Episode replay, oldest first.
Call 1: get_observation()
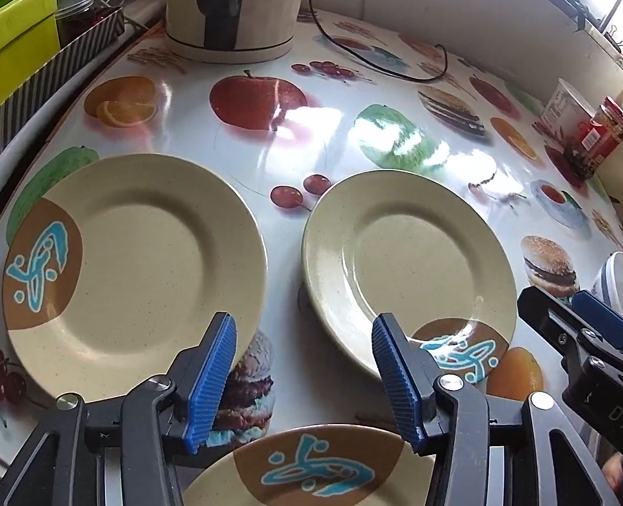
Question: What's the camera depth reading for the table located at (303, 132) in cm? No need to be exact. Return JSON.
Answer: {"answer_cm": 24}

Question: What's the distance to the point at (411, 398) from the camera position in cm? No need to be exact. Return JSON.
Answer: {"answer_cm": 7}

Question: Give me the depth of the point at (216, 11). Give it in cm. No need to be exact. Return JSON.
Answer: {"answer_cm": 18}

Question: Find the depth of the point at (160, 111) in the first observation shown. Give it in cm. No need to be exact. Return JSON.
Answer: {"answer_cm": 22}

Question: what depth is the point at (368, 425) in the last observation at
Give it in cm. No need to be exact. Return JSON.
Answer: {"answer_cm": 15}

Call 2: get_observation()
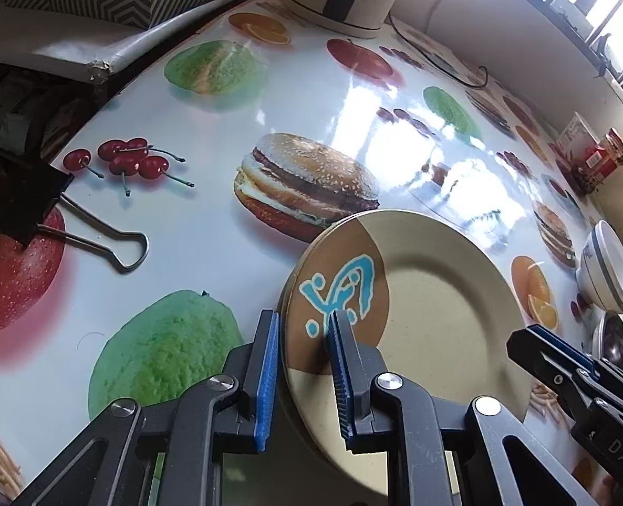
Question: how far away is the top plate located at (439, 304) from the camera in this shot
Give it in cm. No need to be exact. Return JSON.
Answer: {"answer_cm": 16}

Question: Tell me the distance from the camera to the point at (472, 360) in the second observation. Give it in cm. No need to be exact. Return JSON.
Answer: {"answer_cm": 15}

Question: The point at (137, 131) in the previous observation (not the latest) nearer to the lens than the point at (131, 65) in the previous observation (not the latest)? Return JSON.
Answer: {"answer": true}

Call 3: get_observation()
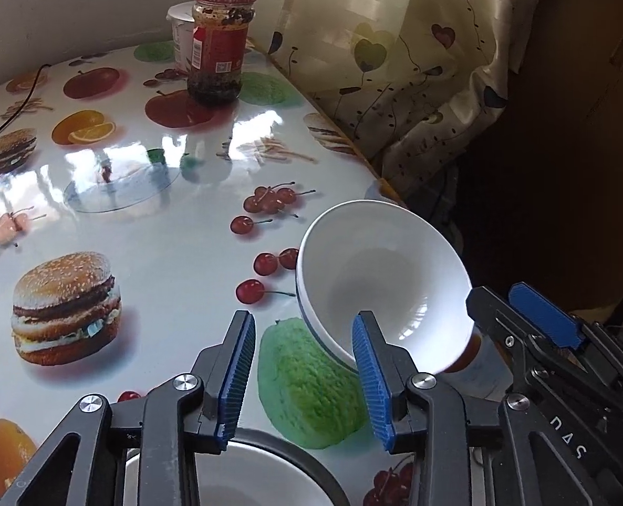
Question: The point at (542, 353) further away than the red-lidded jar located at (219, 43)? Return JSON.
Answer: {"answer": false}

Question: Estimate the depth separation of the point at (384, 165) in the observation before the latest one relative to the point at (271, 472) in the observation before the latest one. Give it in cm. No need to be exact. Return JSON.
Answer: {"answer_cm": 12}

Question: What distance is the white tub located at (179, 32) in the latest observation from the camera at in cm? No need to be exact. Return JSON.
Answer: {"answer_cm": 31}

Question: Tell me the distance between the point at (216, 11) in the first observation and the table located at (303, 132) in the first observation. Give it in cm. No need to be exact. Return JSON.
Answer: {"answer_cm": 12}

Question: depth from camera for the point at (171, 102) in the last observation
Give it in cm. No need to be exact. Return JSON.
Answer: {"answer_cm": 32}

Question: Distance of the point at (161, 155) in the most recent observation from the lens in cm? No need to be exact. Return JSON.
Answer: {"answer_cm": 27}

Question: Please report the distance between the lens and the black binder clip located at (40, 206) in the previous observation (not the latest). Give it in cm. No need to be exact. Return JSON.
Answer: {"answer_cm": 13}

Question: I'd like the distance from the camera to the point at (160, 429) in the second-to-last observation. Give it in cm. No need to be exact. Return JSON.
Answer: {"answer_cm": 6}

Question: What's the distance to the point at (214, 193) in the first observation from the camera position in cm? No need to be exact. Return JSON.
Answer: {"answer_cm": 17}

